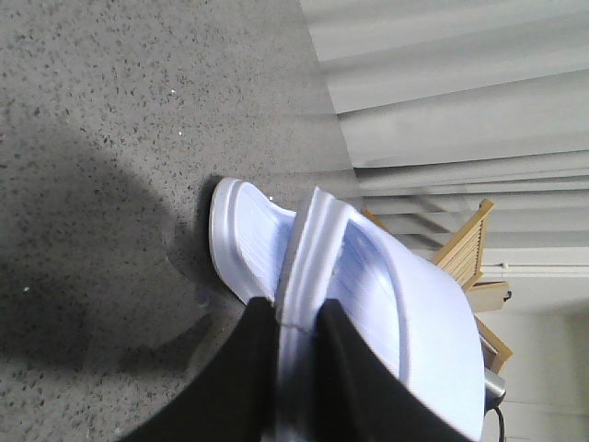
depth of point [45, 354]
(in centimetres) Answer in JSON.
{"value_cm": 19.8}

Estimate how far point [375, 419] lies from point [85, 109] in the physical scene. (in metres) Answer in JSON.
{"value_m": 0.212}

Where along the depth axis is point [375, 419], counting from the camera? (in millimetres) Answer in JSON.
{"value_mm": 67}

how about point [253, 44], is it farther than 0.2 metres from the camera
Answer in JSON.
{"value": true}

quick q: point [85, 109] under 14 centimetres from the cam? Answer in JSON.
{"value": false}

